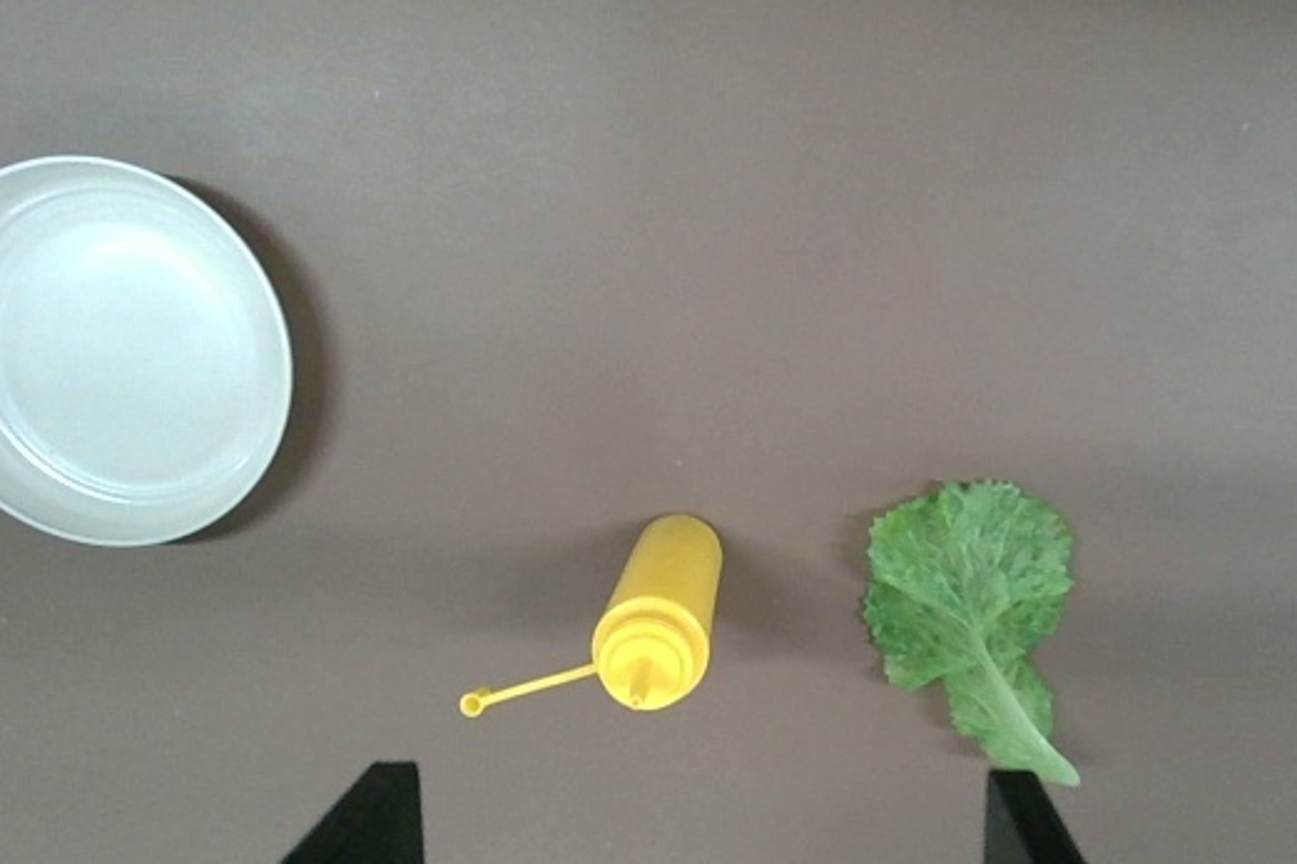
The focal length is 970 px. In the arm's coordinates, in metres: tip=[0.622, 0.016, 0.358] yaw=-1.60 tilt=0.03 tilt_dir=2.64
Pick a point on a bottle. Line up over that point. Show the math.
Bottle: pixel (660, 613)
Going straight down, the gripper lands at: (757, 456)
Gap right in the image ≈ -0.036 m
Gap up in the image ≈ -0.040 m
Image right, in the arm's axes = (cos(yaw), sin(yaw)) = (cos(-1.60), sin(-1.60)) = (-0.029, -1.000)
Image up, in the arm's axes = (-sin(yaw), cos(yaw)) = (1.000, -0.029)
Move = gap right * image right + gap up * image up = -0.036 * (-0.029, -1.000) + (-0.040) * (1.000, -0.029) = (-0.039, 0.037) m
New position = tip + move = (0.622, 0.016) + (-0.039, 0.037) = (0.583, 0.053) m
Length of the move = sqrt((-0.039)^2 + 0.037^2) = 0.054 m
Lined up before moving (within 0.02 m)? 0.054 >= 0.02, so no
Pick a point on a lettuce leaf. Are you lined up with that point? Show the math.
Lettuce leaf: pixel (977, 593)
Going straight down, the gripper lands at: (757, 456)
Gap right in the image ≈ 0.114 m
Gap up in the image ≈ -0.071 m
Image right, in the arm's axes = (cos(yaw), sin(yaw)) = (cos(-1.60), sin(-1.60)) = (-0.029, -1.000)
Image up, in the arm's axes = (-sin(yaw), cos(yaw)) = (1.000, -0.029)
Move = gap right * image right + gap up * image up = 0.114 * (-0.029, -1.000) + (-0.071) * (1.000, -0.029) = (-0.074, -0.112) m
New position = tip + move = (0.622, 0.016) + (-0.074, -0.112) = (0.548, -0.096) m
Length of the move = sqrt((-0.074)^2 + (-0.112)^2) = 0.134 m
Lined up (within 0.02 m)? 0.134 >= 0.02, so no
